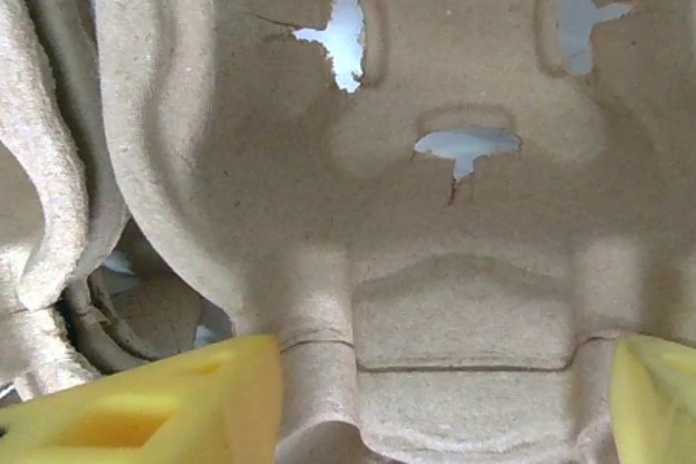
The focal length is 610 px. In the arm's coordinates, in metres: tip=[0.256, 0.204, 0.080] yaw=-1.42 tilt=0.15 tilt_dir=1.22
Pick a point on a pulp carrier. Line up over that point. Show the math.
Pulp carrier: pixel (457, 73)
Spot straight below the gripper: (446, 365)
Error right in the image: about -0.005 m
Error up in the image: about 0.032 m
Image right, in the arm's axes = (cos(yaw), sin(yaw)) = (cos(-1.42), sin(-1.42)) = (0.150, -0.989)
Image up, in the arm's axes = (-sin(yaw), cos(yaw)) = (0.989, 0.150)
Move = error right * image right + error up * image up = -0.005 * (0.150, -0.989) + 0.032 * (0.989, 0.150) = (0.031, 0.010) m
Goal = tip + move = (0.256, 0.204) + (0.031, 0.010) = (0.287, 0.214) m
Distance to move = sqrt(0.031^2 + 0.010^2) = 0.033 m
Lined up before the move (within 0.02 m)? 0.033 >= 0.02, so no
